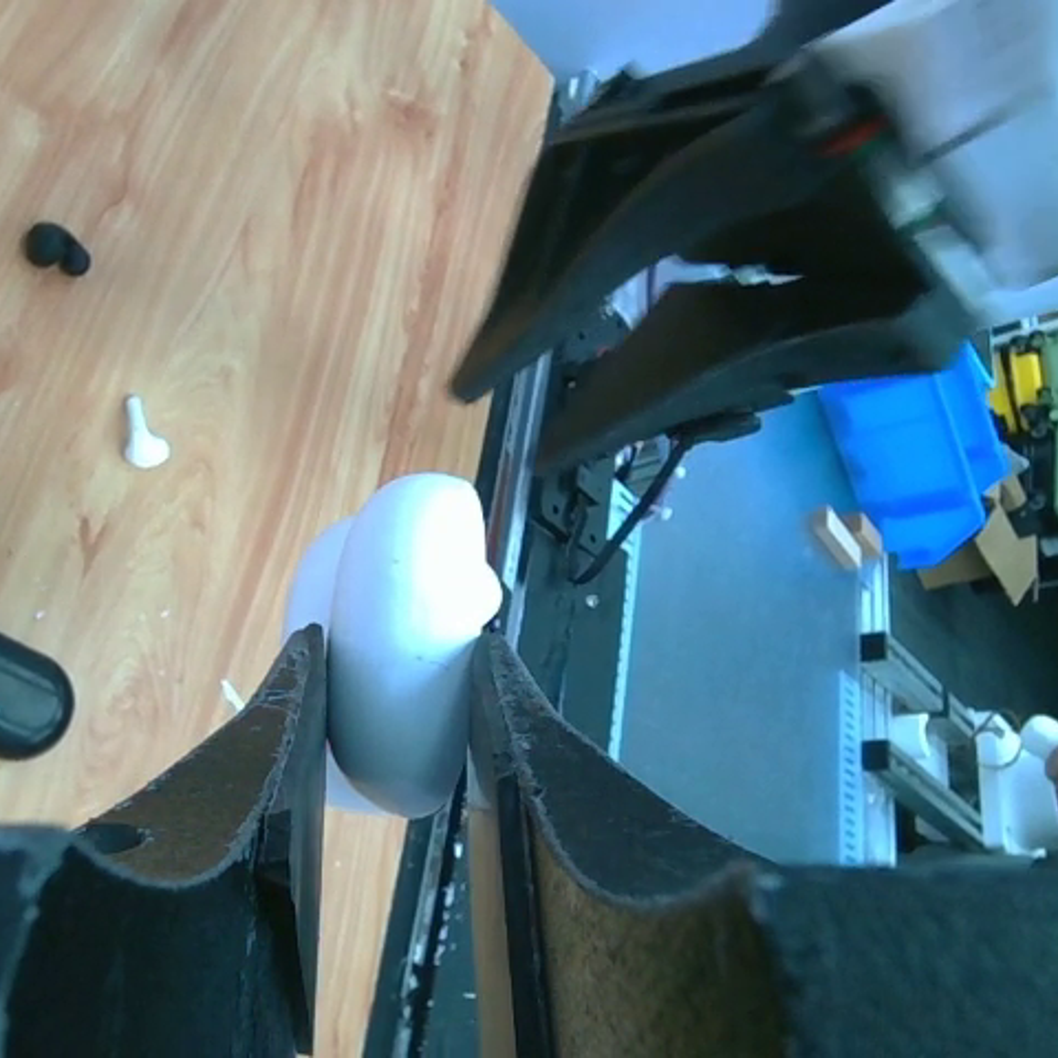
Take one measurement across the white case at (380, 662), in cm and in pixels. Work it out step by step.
Physical size ~ 5.4 cm
Endpoints: (346, 811), (425, 471)
Apparent size = sqrt((425 - 346)**2 + (811 - 471)**2) = 349 px
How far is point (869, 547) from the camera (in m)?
0.95
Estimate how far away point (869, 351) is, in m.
0.24
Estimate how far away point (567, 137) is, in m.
0.26
